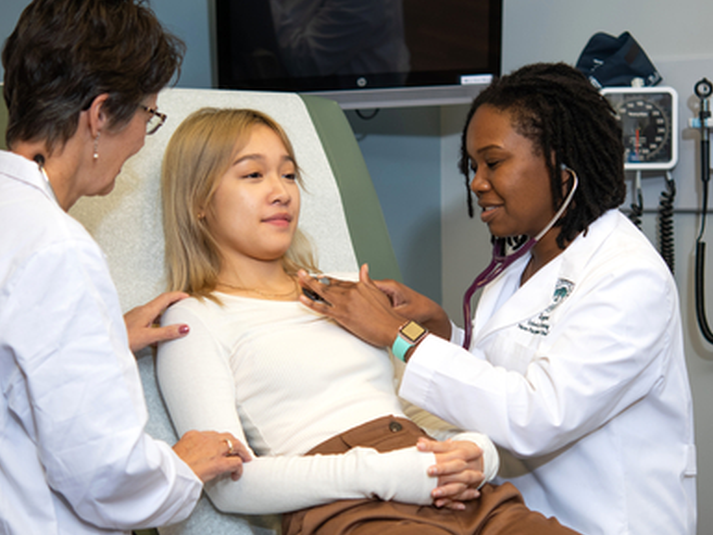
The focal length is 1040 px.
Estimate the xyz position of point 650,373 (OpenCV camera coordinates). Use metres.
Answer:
(0.44, 0.16, 1.52)

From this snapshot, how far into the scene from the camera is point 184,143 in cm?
166

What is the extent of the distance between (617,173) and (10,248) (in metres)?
0.99

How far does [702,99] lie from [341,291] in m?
0.99

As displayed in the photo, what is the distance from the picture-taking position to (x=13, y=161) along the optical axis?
3.76ft

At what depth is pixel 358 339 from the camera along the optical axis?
1.61 metres

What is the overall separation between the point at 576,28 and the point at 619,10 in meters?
0.12

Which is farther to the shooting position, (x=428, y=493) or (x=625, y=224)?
(x=625, y=224)

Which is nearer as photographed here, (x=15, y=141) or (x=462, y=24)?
(x=15, y=141)

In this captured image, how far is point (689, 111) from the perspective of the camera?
7.17ft

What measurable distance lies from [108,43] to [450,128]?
5.53ft

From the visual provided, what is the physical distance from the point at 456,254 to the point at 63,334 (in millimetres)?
1841

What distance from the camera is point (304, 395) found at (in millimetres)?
1496

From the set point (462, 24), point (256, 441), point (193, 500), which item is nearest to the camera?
point (193, 500)

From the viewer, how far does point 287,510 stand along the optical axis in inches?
52.9

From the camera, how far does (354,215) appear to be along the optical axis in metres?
1.89

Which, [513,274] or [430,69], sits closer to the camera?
[513,274]

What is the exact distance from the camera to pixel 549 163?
64.7 inches

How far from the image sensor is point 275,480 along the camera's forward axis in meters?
1.33

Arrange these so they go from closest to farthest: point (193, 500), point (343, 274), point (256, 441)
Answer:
point (193, 500), point (256, 441), point (343, 274)

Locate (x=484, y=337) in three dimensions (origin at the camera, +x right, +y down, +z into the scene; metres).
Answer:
(0.21, 0.12, 1.71)

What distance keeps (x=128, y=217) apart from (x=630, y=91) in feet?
3.52

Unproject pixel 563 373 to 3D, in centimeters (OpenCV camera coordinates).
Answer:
(30, 15, 145)
